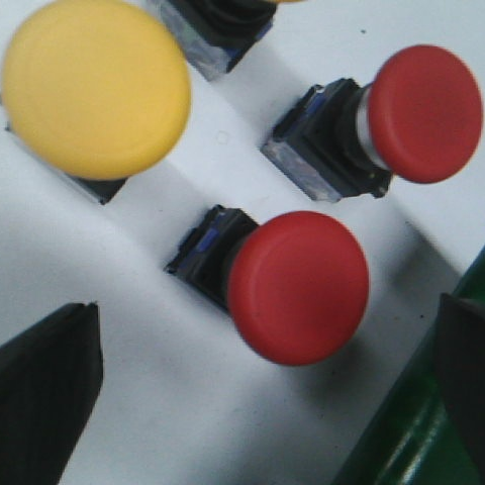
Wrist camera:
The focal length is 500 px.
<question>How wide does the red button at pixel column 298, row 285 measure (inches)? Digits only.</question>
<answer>1.5</answer>
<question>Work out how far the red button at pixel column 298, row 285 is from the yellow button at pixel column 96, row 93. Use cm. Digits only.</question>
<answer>6.4</answer>
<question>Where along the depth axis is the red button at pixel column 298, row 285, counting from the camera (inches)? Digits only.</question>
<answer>4.9</answer>
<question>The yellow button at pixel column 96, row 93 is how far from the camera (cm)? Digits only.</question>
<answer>10.4</answer>
